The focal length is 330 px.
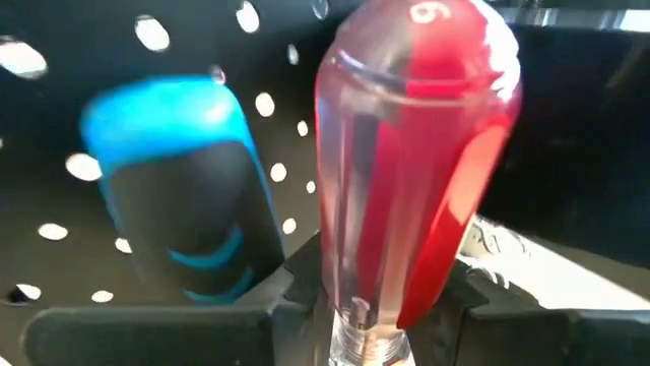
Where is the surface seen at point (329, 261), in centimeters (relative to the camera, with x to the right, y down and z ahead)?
(0.0, 1.7, 7.6)

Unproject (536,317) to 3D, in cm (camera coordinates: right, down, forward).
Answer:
(2.6, 1.6, 4.0)

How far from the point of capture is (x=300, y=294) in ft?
0.208

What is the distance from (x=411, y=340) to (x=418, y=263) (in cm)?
3.2

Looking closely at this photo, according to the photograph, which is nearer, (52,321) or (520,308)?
(52,321)

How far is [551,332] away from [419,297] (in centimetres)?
3.6

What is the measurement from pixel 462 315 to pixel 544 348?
0.067ft

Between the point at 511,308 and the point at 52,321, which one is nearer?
the point at 52,321

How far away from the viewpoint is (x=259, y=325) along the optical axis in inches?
1.36

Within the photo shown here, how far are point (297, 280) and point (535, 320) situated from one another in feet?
0.142

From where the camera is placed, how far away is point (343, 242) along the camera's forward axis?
0.068 m

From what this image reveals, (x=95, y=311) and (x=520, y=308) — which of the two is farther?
(x=520, y=308)

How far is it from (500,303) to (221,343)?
4.9cm

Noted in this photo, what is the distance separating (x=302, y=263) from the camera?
7.7 cm

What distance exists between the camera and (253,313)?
0.118ft

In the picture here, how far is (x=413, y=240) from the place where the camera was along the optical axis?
2.45 inches

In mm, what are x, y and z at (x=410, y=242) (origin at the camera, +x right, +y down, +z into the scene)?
(16, 11, 63)

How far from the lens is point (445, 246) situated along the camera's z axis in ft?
0.213

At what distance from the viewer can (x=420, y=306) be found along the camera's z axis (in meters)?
0.076

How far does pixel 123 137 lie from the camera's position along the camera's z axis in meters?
0.066
